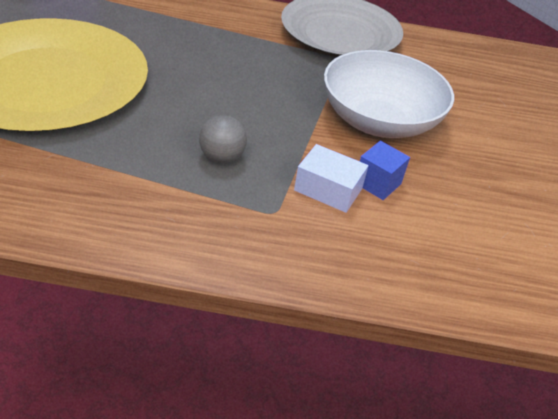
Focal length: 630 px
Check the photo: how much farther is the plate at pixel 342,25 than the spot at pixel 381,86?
12.7 cm more distance.
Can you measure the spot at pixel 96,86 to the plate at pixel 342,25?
About 39.7 cm.
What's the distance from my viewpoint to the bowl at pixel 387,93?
83.8 cm from the camera.
